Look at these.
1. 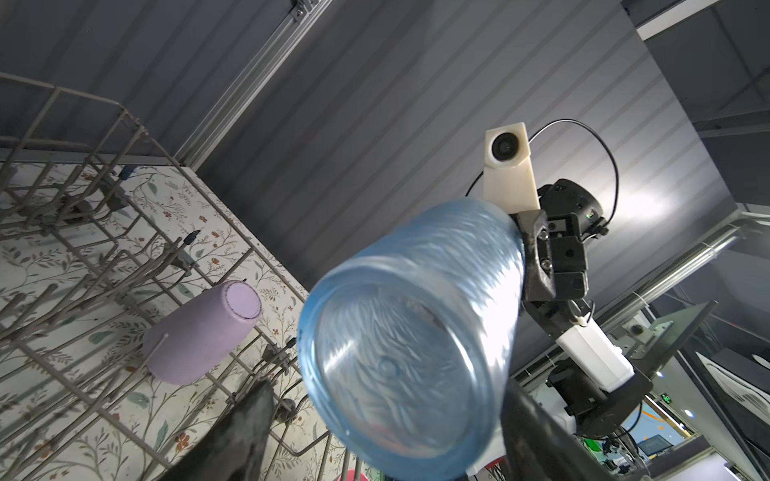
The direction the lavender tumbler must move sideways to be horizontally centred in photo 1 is right.
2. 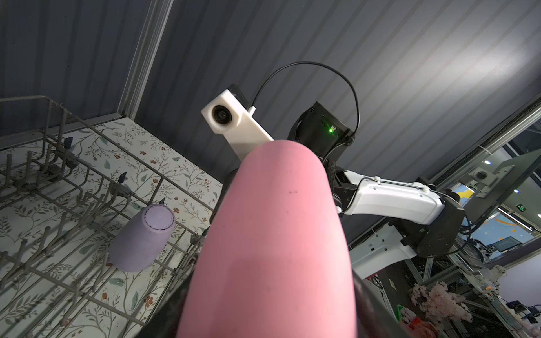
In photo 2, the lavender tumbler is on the left.
